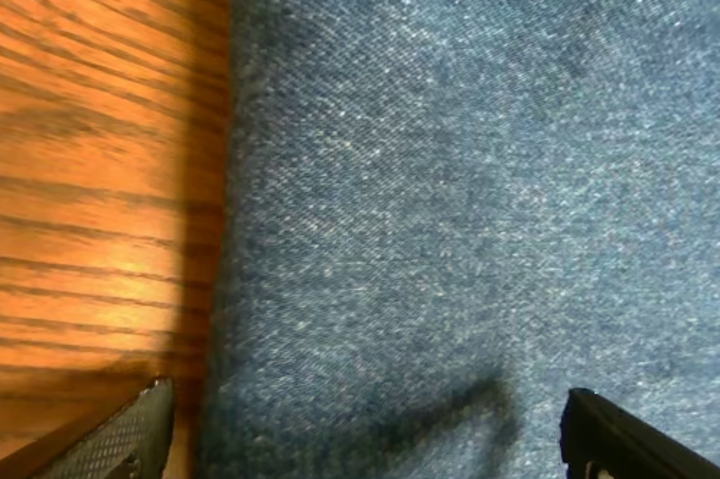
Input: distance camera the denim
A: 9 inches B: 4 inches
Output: B
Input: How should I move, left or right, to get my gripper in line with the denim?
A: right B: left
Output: A
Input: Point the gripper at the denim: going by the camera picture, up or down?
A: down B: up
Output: B
